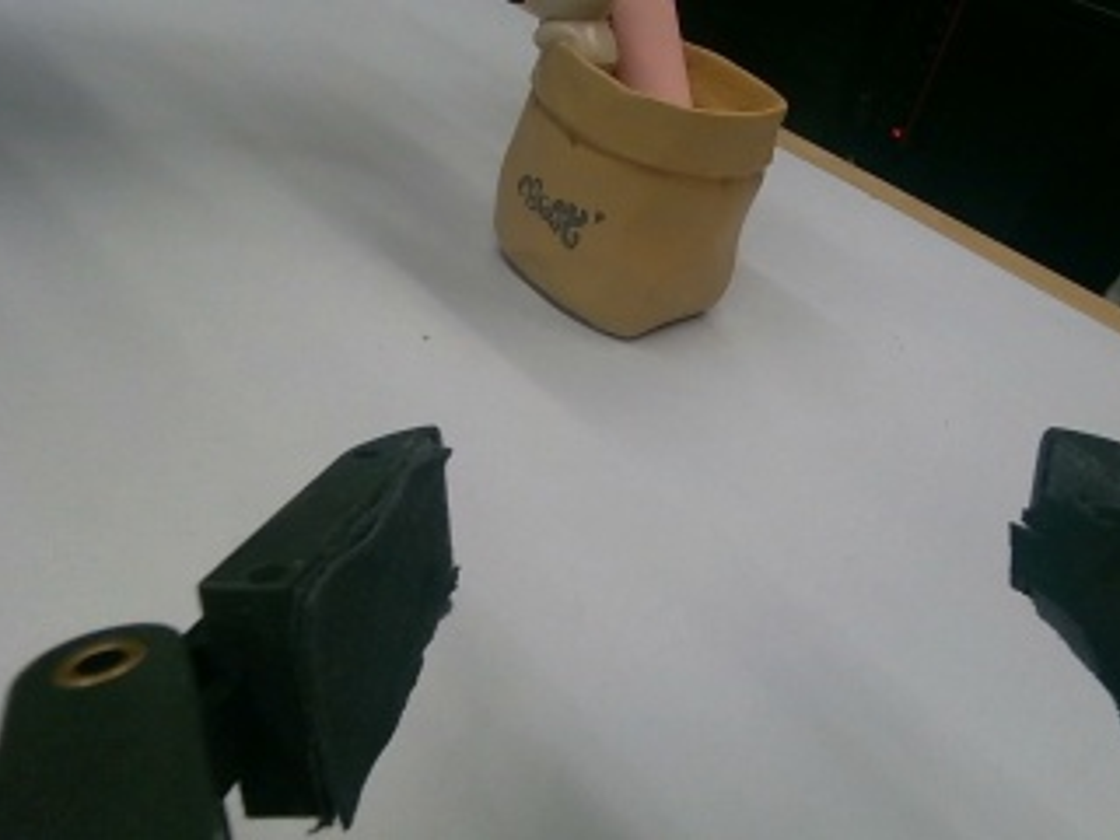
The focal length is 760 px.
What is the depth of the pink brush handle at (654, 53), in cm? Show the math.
Real size ≈ 1.9 cm
Opposite edges: (619, 56), (679, 52)
Apparent size = √((679 - 619)² + (56 - 52)²) = 60 px
Depth = focal length · real size / apparent size = 760 · 1.9 / 60 = 24.1 cm
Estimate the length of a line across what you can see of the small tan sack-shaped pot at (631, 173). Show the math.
Real size ≈ 7.7 cm
Opposite edges: (511, 142), (743, 220)
Apparent size = √((743 - 511)² + (220 - 142)²) = 245 px
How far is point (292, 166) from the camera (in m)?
0.285
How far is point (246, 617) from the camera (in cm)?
6.2
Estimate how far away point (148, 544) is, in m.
0.150
